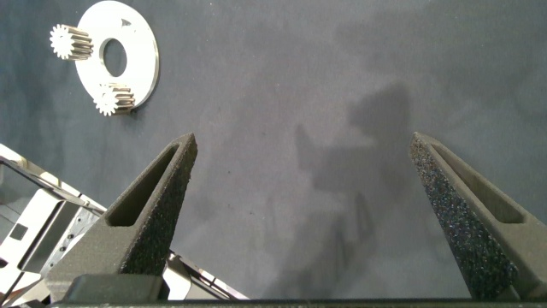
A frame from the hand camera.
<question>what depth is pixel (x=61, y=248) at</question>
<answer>0.535 metres.</answer>
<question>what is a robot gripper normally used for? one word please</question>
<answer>grasping</answer>
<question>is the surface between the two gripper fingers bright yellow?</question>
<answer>no, it's a dull grey.</answer>
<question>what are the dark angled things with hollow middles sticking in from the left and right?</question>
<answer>the gripper's fingers</answer>
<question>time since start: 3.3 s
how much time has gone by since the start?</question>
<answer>it's been 3.3 seconds since the start.</answer>
